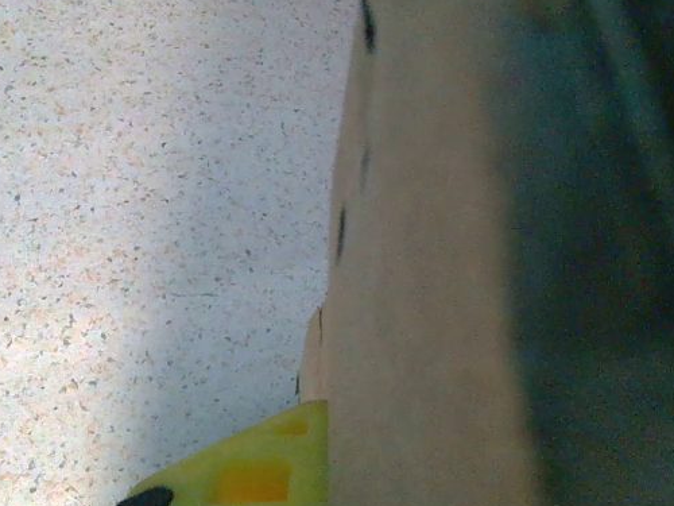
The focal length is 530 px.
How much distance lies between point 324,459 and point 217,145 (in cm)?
31.6

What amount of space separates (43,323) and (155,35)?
0.214 meters

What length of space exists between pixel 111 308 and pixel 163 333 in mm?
33

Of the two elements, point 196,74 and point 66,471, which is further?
point 196,74

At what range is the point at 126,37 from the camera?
363 mm

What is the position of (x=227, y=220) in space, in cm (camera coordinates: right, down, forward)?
(-7.2, -2.1, 34.4)

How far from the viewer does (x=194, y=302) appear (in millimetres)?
320

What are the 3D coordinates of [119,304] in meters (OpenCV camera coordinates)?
(-0.126, 0.030, 0.305)

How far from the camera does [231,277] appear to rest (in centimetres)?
33.3

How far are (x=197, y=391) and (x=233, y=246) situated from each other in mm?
93

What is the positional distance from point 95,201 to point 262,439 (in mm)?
285

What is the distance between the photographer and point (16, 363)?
278mm

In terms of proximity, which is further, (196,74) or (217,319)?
(196,74)

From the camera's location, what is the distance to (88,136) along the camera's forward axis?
1.084 feet

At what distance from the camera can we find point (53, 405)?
27.7cm

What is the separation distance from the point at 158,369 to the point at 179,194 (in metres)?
0.111

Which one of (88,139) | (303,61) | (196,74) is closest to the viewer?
(88,139)

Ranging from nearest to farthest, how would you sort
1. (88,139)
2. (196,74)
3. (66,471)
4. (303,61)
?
(66,471) → (88,139) → (196,74) → (303,61)

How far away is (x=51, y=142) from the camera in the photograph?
322 millimetres

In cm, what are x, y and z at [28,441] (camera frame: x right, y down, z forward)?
(-15.8, 9.7, 26.8)

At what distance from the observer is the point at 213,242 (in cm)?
33.6

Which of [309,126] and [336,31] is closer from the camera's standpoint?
[309,126]

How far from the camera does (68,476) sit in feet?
0.883
